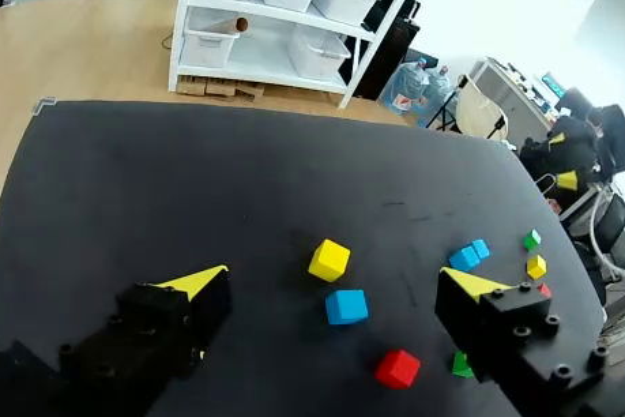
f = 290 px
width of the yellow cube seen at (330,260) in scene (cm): 3.6
